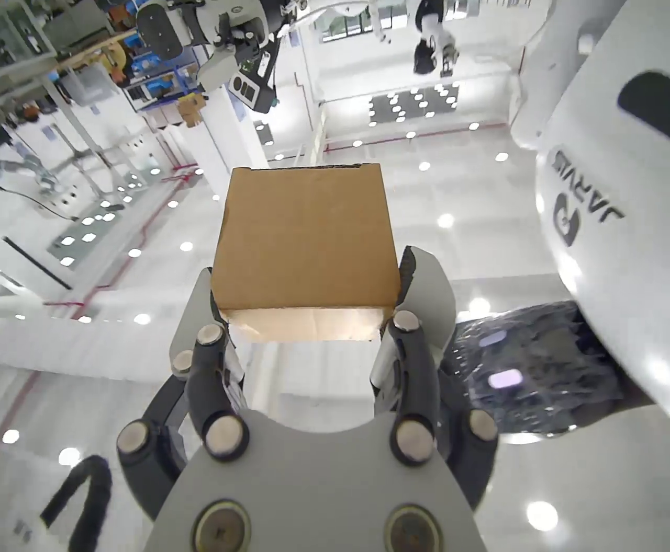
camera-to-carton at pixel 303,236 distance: 11 cm
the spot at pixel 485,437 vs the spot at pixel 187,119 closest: The spot at pixel 485,437
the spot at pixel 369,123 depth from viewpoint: 671 cm
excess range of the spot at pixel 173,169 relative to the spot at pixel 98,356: 284 cm
